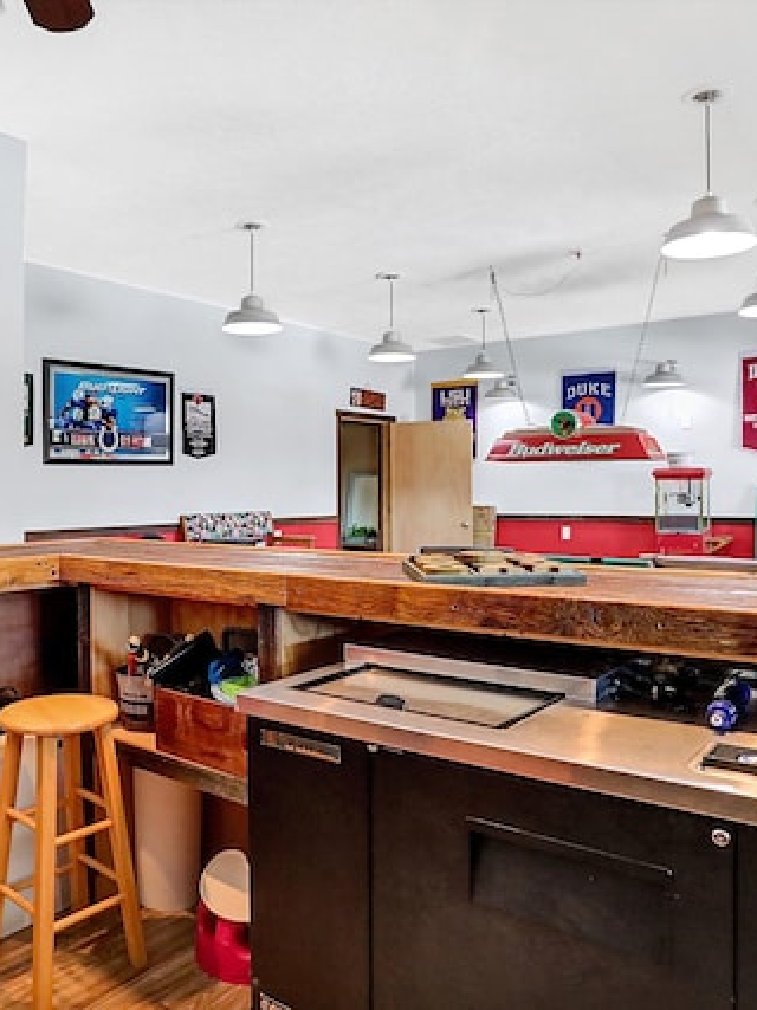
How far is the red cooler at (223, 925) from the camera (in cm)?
204.3
